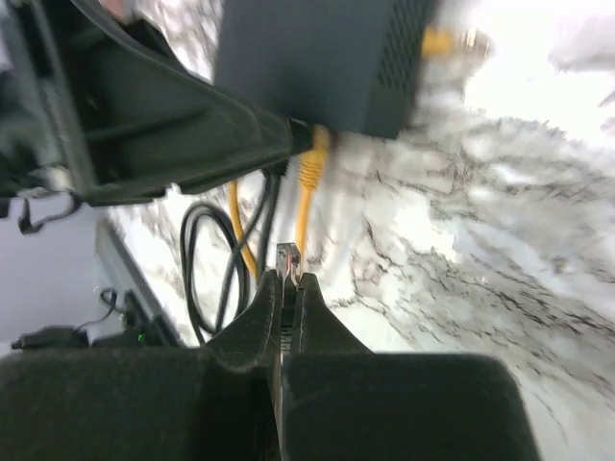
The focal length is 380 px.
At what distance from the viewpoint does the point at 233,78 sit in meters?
0.241

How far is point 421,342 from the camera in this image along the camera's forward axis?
0.620 feet

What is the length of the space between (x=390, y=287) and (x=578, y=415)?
0.093 meters

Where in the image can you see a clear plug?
(286, 257)

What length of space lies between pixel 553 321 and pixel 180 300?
37.3cm

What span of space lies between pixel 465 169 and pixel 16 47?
0.191 meters

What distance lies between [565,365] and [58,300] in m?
0.803

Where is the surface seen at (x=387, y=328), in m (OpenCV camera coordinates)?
(0.042, 0.052, 0.204)

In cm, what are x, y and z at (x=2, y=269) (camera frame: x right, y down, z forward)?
(-50.8, 6.1, 61.6)

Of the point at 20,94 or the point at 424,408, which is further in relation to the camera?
the point at 20,94

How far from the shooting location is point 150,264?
0.492m

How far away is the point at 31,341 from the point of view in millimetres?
403

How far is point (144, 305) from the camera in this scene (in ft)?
1.724

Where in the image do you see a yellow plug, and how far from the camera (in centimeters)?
[310, 164], 19.7 centimeters

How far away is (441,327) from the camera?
180mm

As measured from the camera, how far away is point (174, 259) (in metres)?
0.426

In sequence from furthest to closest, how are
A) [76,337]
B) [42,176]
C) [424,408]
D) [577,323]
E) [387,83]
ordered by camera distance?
[76,337], [42,176], [387,83], [577,323], [424,408]

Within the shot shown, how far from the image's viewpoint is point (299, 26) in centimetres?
18.6

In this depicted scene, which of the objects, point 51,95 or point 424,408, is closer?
point 424,408
